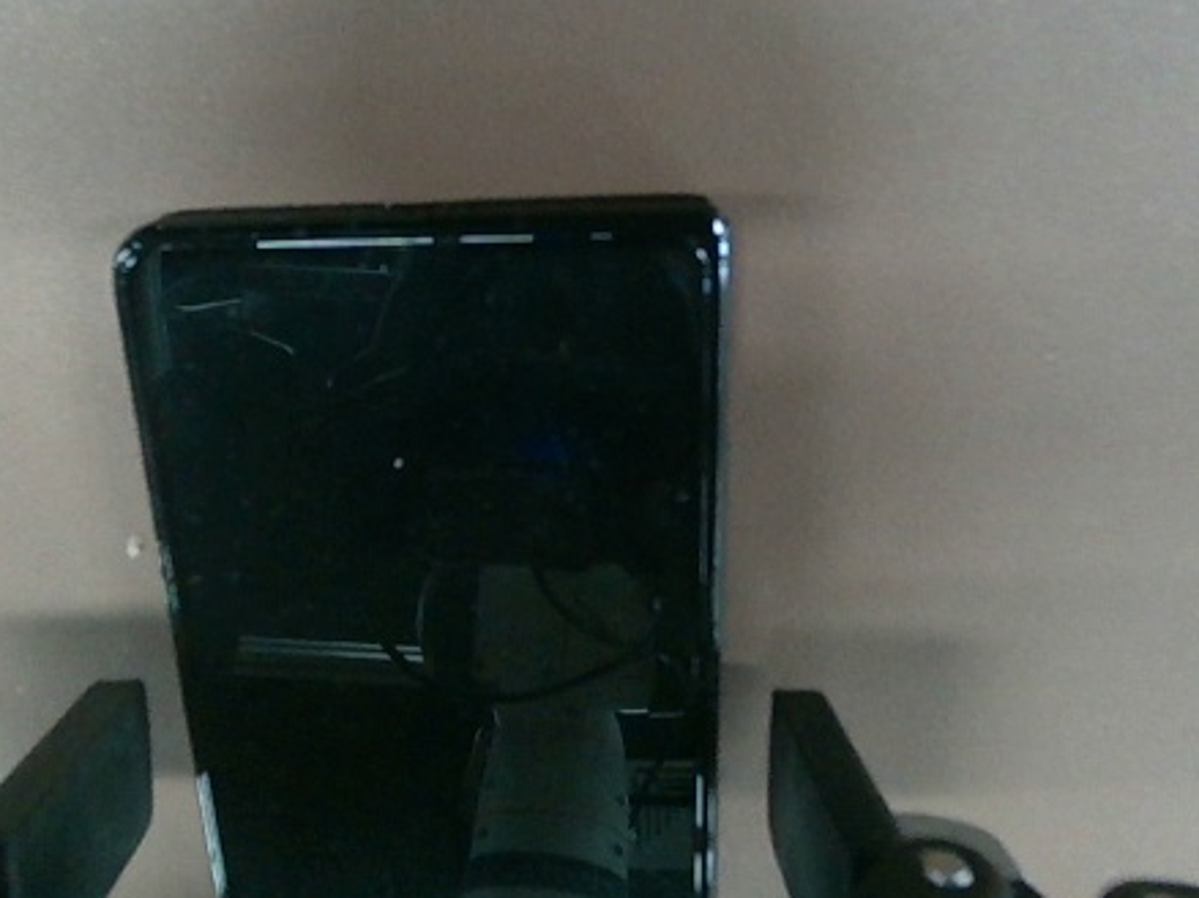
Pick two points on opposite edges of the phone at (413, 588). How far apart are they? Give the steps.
True span: about 6.9 cm
Endpoints: (167, 588), (716, 588)
Span in the image = 716 - 167 = 549 px
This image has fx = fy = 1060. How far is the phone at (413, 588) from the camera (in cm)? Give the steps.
Depth = focal length * true span / span in the image = 1060 * 6.9 / 549 = 13.3 cm
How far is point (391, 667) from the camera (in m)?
0.134
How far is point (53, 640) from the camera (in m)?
0.149
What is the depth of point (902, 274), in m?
0.128
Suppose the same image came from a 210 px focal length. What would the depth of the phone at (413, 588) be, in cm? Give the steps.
Depth = focal length * true span / span in the image = 210 * 6.9 / 549 = 2.6 cm
